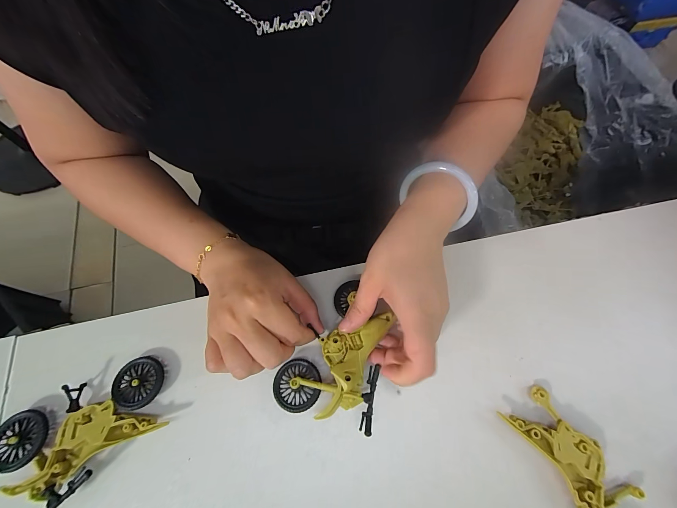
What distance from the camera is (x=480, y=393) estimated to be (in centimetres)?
23.5

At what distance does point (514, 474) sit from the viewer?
0.216m

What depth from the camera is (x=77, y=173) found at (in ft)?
0.871

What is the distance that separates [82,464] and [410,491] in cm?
23.7

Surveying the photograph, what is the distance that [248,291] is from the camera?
202mm

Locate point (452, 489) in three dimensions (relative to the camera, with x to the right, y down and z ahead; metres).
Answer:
(0.084, 0.173, 0.211)

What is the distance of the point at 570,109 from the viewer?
2.209 feet

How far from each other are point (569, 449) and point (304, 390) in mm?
204

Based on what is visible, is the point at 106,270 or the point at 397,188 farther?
the point at 106,270

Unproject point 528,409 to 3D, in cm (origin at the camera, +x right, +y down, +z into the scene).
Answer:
(15.5, 12.7, 23.4)

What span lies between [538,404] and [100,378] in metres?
0.360

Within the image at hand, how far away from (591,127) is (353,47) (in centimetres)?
66.3

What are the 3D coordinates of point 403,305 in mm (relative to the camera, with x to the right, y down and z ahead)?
(44, 35, 196)

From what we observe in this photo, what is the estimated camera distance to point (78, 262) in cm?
108.1

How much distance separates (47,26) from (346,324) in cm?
24.2

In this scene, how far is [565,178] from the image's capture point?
0.692 m

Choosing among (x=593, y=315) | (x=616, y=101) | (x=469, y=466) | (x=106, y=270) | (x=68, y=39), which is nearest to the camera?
(x=68, y=39)

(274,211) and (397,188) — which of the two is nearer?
(397,188)

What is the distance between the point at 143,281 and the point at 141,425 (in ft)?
3.627

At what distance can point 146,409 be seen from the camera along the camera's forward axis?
0.224m

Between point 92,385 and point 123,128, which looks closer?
point 123,128

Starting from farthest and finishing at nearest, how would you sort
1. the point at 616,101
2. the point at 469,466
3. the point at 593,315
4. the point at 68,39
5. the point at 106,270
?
the point at 106,270, the point at 616,101, the point at 593,315, the point at 469,466, the point at 68,39

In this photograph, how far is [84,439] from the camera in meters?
0.212
